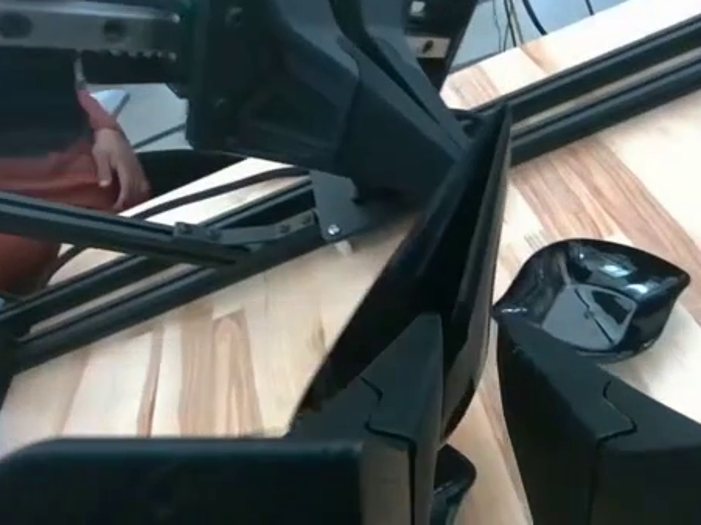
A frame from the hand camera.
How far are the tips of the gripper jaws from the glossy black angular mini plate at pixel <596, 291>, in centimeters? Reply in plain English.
21.2 cm in a straight line.
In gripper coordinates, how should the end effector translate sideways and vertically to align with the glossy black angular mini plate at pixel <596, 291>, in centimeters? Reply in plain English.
Move 9.2 cm to the right and 7.4 cm down.
